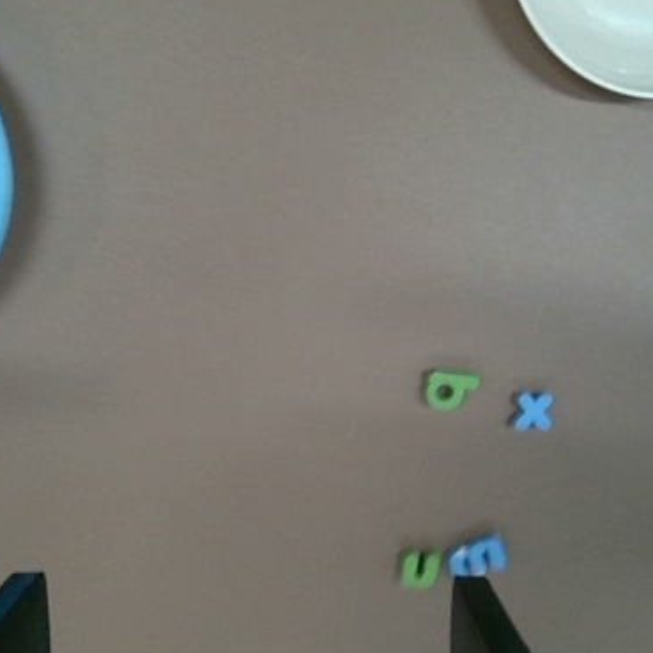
1. Which side of the small blue x-shaped letter at x=531, y=404 do I nudge, left or right, so it ends up farther from the middle of the image?
Left.
2. For a narrow frame that holds only half the photo, left or right, which half should go in so the small blue x-shaped letter at x=531, y=404 is included?
Right.
